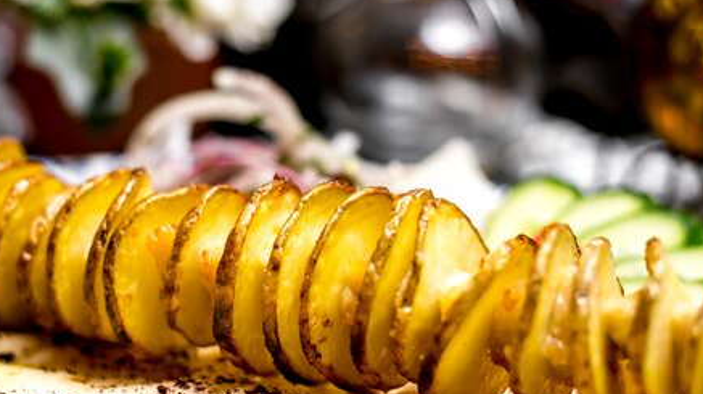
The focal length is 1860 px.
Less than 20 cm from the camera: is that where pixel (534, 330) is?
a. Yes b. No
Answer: b
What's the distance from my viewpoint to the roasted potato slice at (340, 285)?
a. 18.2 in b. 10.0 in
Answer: a
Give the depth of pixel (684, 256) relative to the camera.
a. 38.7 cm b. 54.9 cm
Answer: b
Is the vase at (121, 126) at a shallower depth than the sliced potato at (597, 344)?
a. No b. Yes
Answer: a
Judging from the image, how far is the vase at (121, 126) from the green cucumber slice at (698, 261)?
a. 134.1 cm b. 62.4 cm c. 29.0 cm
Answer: c
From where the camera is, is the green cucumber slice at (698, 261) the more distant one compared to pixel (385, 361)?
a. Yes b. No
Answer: a
